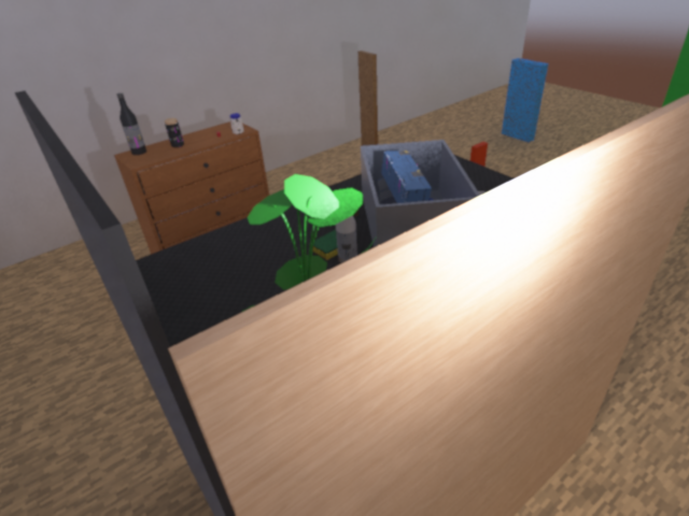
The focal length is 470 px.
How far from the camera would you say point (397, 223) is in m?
1.15

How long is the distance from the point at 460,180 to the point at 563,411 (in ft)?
2.45

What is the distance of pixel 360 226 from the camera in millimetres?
1373

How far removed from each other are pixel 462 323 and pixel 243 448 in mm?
366

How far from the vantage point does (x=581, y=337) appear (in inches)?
44.60

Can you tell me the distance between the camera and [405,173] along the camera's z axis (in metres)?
1.25

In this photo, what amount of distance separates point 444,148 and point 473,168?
0.28 metres

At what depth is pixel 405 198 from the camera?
3.948ft

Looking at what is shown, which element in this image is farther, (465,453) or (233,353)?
(465,453)

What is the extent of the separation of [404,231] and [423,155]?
39.4 centimetres

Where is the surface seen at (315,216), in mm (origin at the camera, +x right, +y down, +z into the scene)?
(-46, -69, 771)

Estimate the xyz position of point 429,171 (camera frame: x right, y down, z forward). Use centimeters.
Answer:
(27.1, -27.8, 148.3)

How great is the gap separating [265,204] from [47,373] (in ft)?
6.73

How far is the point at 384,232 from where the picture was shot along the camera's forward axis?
1163 mm

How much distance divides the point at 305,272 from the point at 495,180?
3.203 ft

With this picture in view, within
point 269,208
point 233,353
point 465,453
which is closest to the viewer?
point 233,353

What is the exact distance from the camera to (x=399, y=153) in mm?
1332

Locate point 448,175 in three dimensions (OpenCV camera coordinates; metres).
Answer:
(0.311, -0.247, 1.385)

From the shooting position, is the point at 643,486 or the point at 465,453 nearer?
the point at 465,453

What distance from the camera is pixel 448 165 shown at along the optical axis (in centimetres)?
137.4

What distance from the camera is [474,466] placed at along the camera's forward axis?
106.7cm

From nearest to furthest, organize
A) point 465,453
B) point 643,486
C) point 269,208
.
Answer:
point 269,208 < point 465,453 < point 643,486
